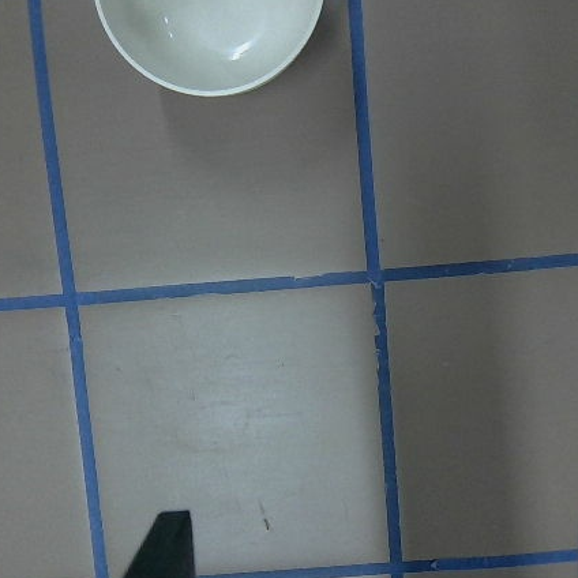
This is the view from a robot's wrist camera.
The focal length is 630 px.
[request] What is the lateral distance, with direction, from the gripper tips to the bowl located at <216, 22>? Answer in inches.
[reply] Left by 4.0 in
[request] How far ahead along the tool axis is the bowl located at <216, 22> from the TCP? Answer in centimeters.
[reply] Approx. 33.9 cm
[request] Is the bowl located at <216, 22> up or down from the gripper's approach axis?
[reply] Up
